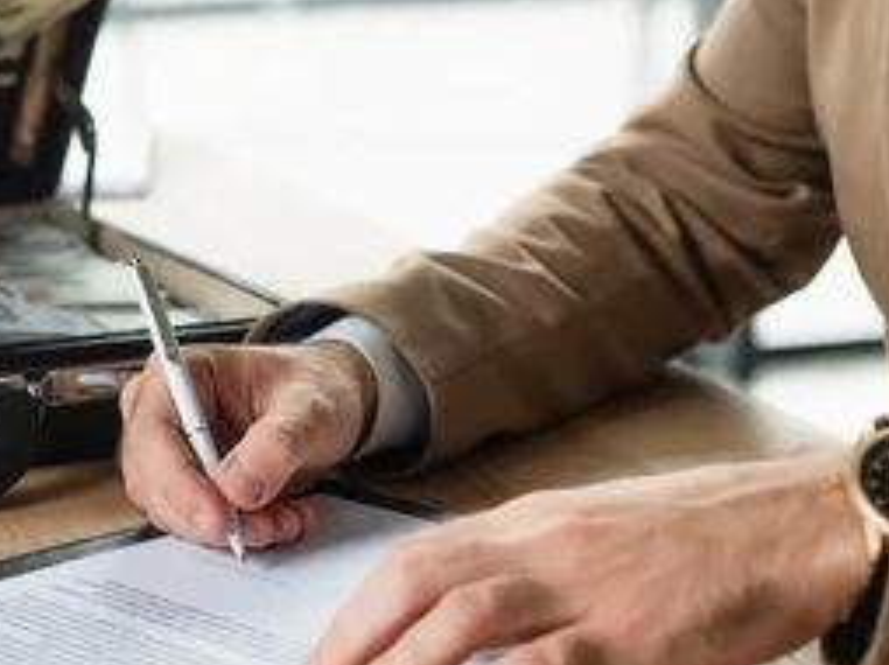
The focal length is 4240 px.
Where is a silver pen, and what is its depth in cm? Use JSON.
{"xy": [183, 393], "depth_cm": 171.4}
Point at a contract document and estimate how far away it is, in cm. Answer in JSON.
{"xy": [117, 659], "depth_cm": 154.0}
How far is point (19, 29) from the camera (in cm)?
206.0
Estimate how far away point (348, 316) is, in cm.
183.7
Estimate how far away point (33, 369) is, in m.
1.78
